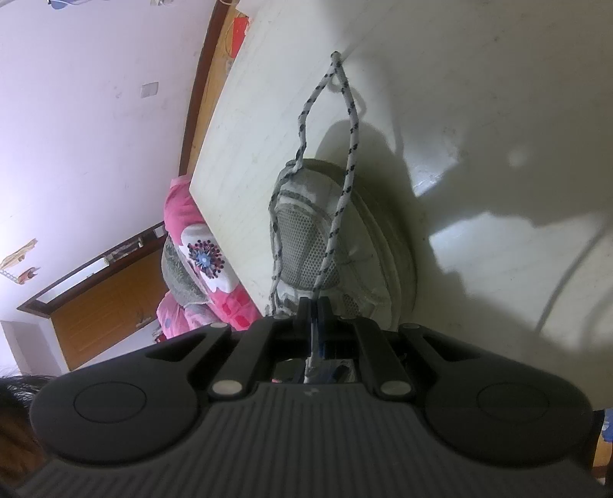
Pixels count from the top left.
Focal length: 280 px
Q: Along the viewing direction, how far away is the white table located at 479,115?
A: 112 millimeters
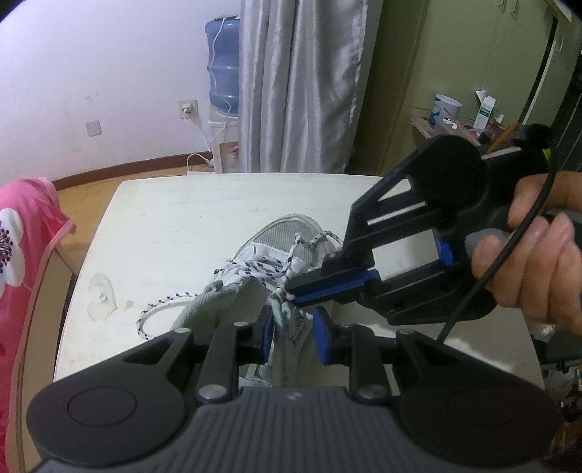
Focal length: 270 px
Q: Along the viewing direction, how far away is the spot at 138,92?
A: 944 millimeters
